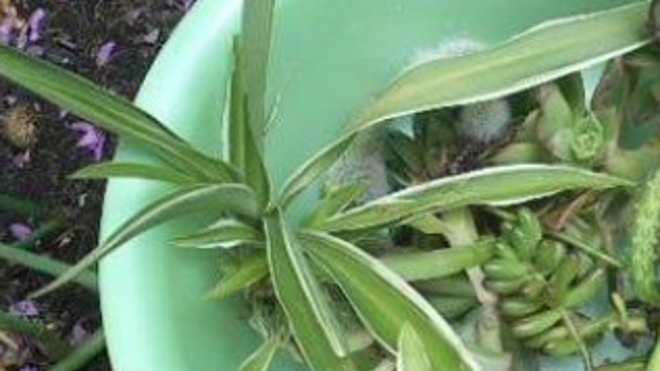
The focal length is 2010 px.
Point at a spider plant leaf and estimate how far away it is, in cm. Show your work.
Pixel: (471, 194)
Endpoints: (313, 232), (629, 182)
Apparent size = sqrt((629 - 313)^2 + (232 - 182)^2) = 320 px
Actual size: about 10.6 cm
Distance = focal length * actual size / apparent size = 2010 * 10.6 / 320 = 66.6 cm
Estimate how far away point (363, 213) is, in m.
0.663
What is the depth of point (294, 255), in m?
0.645
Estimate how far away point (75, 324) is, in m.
0.830
